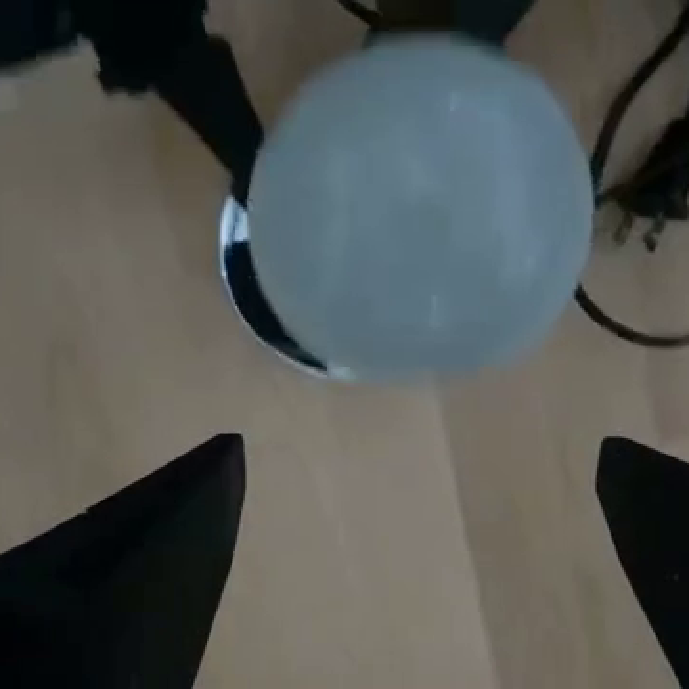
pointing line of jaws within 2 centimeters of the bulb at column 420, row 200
no

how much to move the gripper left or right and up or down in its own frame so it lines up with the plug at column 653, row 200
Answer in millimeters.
right by 103, up by 25

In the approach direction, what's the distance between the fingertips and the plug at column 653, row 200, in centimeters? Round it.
15

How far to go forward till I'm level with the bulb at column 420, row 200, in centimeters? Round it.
2

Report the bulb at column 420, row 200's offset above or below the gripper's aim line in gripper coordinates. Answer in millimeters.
up by 41

